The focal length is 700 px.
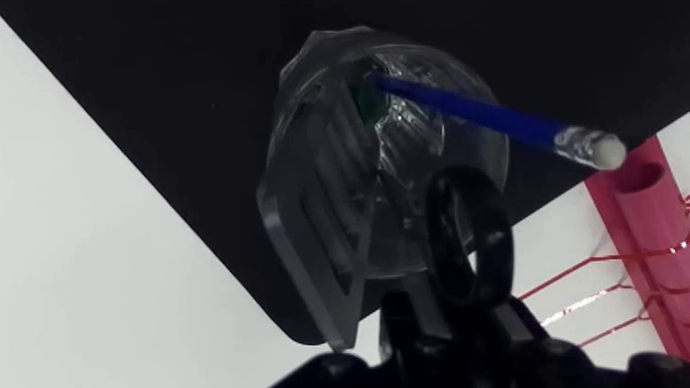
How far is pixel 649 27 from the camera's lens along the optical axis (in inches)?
14.10

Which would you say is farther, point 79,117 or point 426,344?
point 79,117

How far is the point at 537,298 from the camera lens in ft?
1.358

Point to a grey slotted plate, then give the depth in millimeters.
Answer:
(306,253), 187 millimeters

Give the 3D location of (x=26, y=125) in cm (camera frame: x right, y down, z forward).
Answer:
(-15.6, -3.3, 33.8)

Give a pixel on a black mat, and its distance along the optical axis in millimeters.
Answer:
(153, 22), 326 millimeters

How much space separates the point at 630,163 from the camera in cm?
38.0

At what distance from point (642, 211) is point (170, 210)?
0.252m

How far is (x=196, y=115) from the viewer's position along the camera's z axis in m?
0.344

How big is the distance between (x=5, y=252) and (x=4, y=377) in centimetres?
7.9

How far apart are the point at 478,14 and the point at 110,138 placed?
19.1cm

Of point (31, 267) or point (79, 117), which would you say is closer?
point (79, 117)

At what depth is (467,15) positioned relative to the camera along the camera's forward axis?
0.343 meters

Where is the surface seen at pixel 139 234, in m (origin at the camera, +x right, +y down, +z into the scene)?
(-0.110, 0.022, 0.365)

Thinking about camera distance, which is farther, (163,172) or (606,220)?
(606,220)

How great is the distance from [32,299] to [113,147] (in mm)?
100

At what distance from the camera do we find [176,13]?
12.80 inches

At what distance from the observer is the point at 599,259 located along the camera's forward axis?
407mm

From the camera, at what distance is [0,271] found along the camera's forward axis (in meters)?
0.362

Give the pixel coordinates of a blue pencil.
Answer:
(498, 122)
